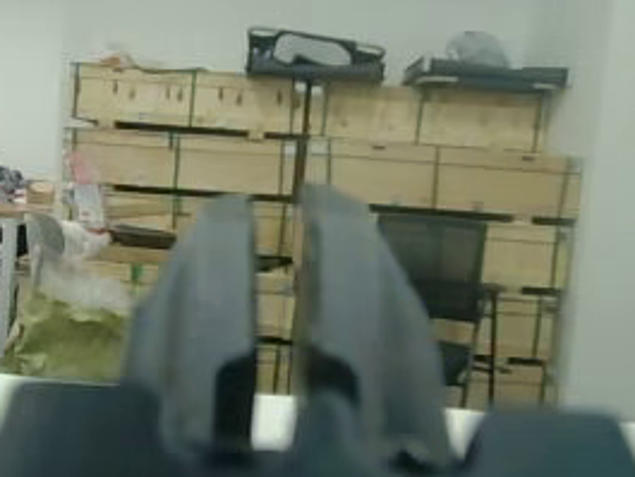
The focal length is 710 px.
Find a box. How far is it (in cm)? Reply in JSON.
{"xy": [480, 178], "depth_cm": 247.0}
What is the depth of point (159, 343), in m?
0.081
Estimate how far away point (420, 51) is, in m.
2.922
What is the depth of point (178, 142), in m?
2.751
